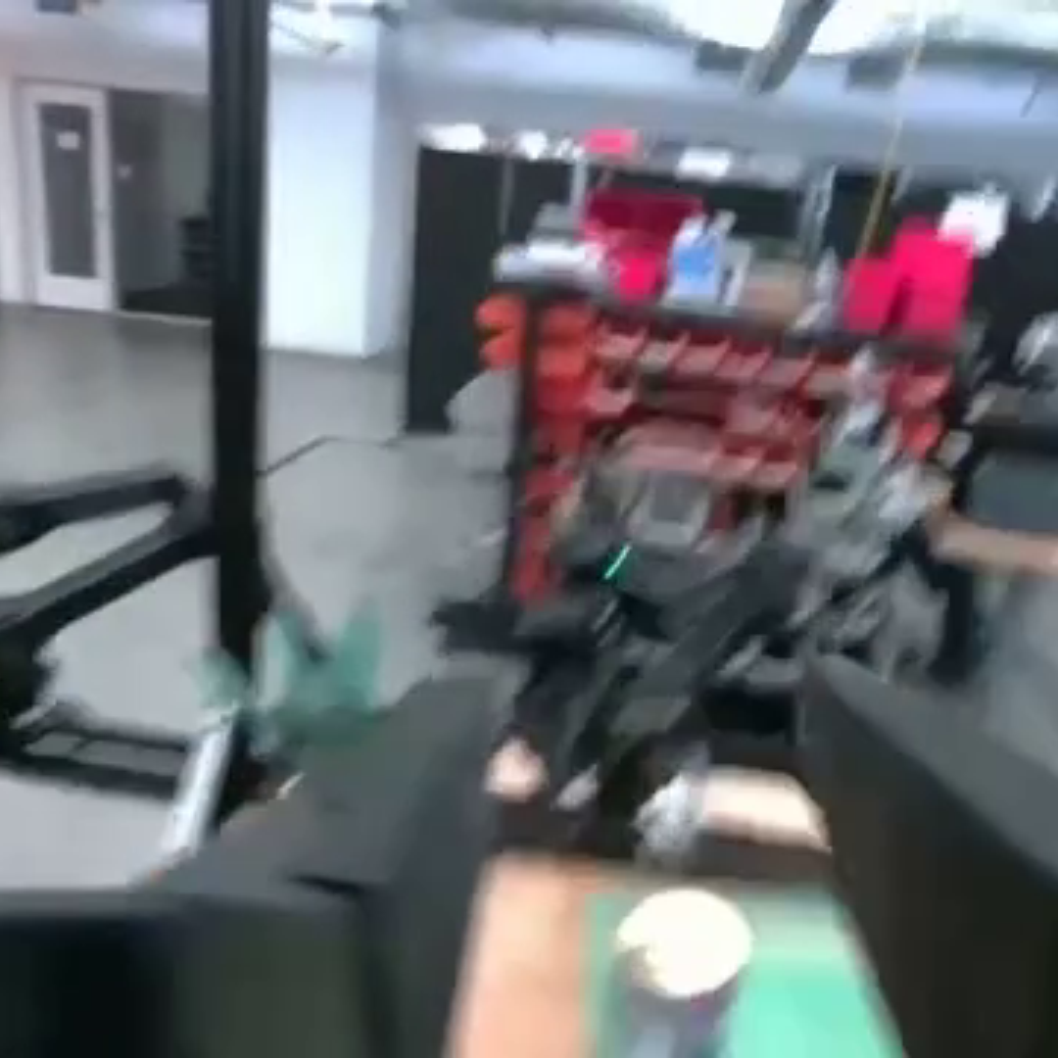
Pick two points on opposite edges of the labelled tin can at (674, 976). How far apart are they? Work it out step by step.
Real size ≈ 8.1 cm
Edge pixels: (613, 967), (738, 986)
Size in pixels = √((738 - 613)² + (986 - 967)²) = 126 px
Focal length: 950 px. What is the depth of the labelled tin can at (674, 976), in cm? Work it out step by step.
Depth = focal length × real size / size in pixels = 950 × 8.1 / 126 = 61.1 cm
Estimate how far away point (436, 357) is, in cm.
374.8
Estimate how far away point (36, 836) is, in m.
2.086
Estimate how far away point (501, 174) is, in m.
3.500
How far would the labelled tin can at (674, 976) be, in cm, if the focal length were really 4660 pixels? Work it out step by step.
Depth = focal length × real size / size in pixels = 4660 × 8.1 / 126 = 299.6 cm
